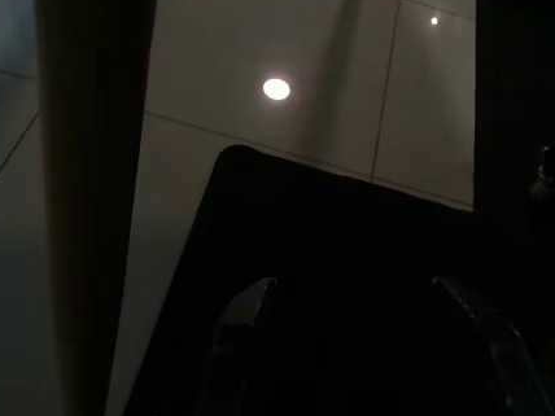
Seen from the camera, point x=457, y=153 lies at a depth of 958 millimetres.
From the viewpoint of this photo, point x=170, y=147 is 887 millimetres away.
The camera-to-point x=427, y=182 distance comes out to 911 millimetres.
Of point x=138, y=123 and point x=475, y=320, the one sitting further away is point x=138, y=123.
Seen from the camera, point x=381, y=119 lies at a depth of 984 millimetres.
